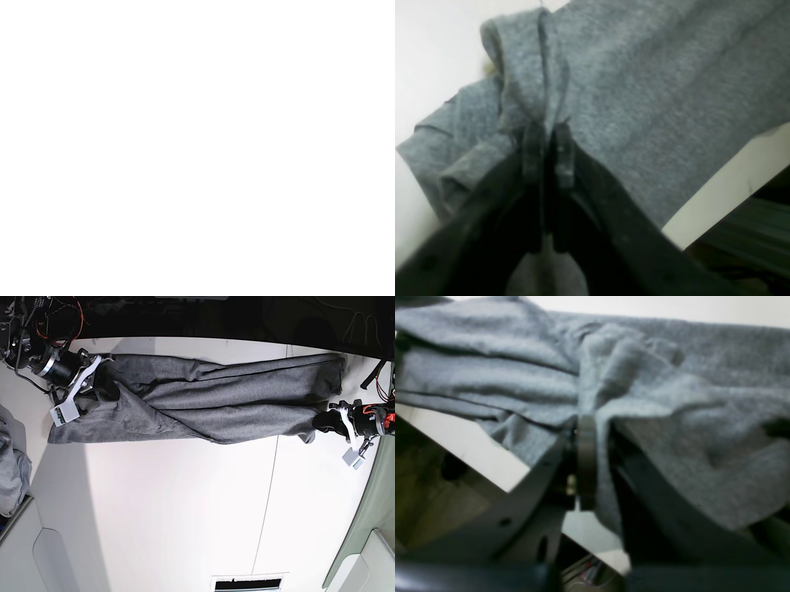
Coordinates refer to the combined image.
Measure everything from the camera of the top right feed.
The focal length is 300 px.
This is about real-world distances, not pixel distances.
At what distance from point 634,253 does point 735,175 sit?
0.215 meters

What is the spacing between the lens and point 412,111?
14.0 cm

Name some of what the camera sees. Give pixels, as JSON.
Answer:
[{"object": "shirt", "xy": [659, 76]}]

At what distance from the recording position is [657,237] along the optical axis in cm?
6.8

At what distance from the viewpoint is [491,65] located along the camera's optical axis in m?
0.159

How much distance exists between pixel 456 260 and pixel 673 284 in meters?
0.043

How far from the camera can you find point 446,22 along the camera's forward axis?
0.149m

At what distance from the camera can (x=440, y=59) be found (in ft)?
0.482

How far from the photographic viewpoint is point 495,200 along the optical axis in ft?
0.252

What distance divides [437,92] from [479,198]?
0.307 feet

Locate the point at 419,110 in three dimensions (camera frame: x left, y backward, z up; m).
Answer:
(0.087, -0.141, 0.019)

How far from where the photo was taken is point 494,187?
8.2 cm

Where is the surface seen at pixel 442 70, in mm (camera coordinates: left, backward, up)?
(78, -147, 40)

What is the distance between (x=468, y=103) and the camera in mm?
135

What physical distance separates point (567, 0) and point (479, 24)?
5.6cm
